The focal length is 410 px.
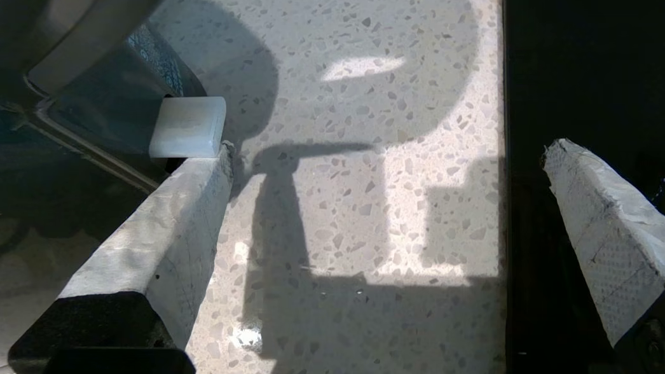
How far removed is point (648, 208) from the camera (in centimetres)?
8.9

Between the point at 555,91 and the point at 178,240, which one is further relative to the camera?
the point at 555,91

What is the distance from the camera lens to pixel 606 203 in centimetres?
9.3

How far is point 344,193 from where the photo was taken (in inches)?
6.09

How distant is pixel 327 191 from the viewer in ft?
0.512

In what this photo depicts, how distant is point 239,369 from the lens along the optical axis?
0.455 ft

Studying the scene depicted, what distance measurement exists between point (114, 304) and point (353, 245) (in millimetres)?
87

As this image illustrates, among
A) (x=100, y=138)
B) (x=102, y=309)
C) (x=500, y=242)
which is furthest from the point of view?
(x=500, y=242)

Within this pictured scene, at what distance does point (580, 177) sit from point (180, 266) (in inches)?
4.04

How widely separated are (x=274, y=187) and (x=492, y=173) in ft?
0.269

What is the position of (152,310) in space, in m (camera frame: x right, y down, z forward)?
(-0.034, 0.023, 0.080)

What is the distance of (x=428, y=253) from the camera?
142 mm

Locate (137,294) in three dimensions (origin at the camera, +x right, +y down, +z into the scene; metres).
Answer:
(-0.035, 0.019, 0.076)

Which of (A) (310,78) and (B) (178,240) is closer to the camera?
(B) (178,240)

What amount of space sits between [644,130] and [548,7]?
0.064 meters

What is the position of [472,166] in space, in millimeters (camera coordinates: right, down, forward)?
(52, -7, 150)

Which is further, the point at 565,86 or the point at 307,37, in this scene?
the point at 307,37

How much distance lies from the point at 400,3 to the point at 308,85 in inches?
2.28

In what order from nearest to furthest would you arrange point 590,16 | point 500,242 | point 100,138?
point 100,138 → point 500,242 → point 590,16

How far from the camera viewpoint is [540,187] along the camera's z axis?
14.0cm

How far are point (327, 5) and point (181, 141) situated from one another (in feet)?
0.351

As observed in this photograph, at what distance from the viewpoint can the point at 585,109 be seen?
0.147 m

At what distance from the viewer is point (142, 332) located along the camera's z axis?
0.251ft
